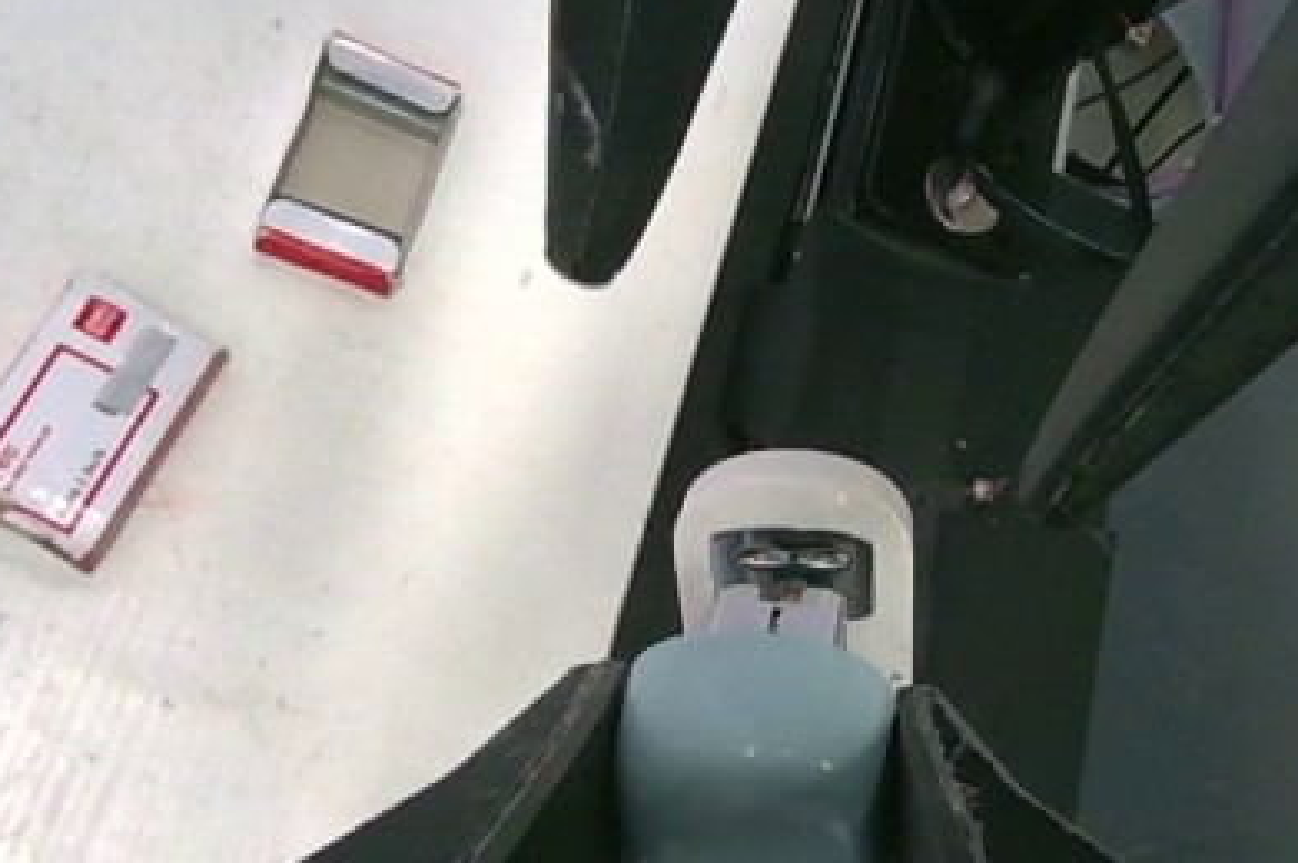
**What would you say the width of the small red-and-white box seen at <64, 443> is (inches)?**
1.6 in

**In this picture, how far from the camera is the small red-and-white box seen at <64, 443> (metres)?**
0.321 m

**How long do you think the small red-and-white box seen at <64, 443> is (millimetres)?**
65 mm

